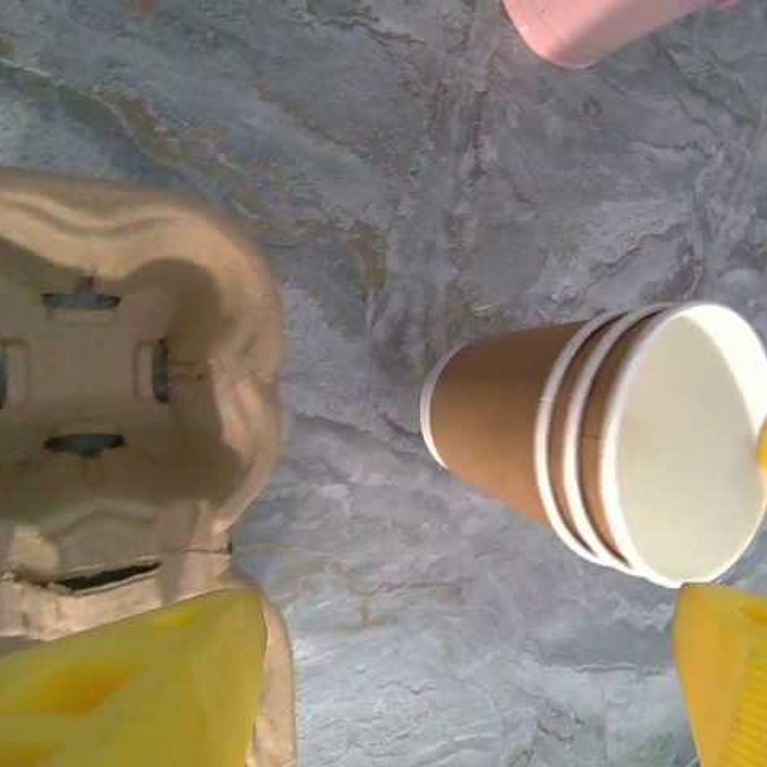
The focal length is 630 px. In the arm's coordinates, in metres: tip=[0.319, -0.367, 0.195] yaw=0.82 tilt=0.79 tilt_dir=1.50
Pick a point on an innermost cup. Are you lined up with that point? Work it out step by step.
Innermost cup: at (684, 486)
Spot straight below the gripper: (222, 506)
Offset right in the picture ≈ 0.117 m
Offset up in the picture ≈ 0.005 m
Picture right, in the arm's axes = (cos(yaw), sin(yaw)) = (cos(0.82), sin(0.82)) = (0.682, 0.731)
Picture up, in the arm's axes = (-sin(yaw), cos(yaw)) = (-0.731, 0.682)
Move = offset right × picture right + offset up × picture up = 0.117 × (0.682, 0.731) + 0.005 × (-0.731, 0.682) = (0.076, 0.089) m
Goal = tip + move = (0.319, -0.367) + (0.076, 0.089) = (0.395, -0.278) m
Length of the move = √(0.076² + 0.089²) = 0.117 m
Lined up (within 0.02 m)? 0.117 ≥ 0.02, so no
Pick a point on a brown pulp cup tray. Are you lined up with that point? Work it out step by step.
Brown pulp cup tray: at (109, 315)
Spot straight below the gripper: (222, 506)
Offset right in the picture ≈ -0.026 m
Offset up in the picture ≈ 0.060 m
Picture right, in the arm's axes = (cos(yaw), sin(yaw)) = (cos(0.82), sin(0.82)) = (0.682, 0.731)
Picture up, in the arm's axes = (-sin(yaw), cos(yaw)) = (-0.731, 0.682)
Move = offset right × picture right + offset up × picture up = -0.026 × (0.682, 0.731) + 0.060 × (-0.731, 0.682) = (-0.062, 0.022) m
Goal = tip + move = (0.319, -0.367) + (-0.062, 0.022) = (0.257, -0.345) m
Length of the move = √((-0.062)² + 0.022²) = 0.066 m
Lined up (within 0.02 m)? 0.066 ≥ 0.02, so no
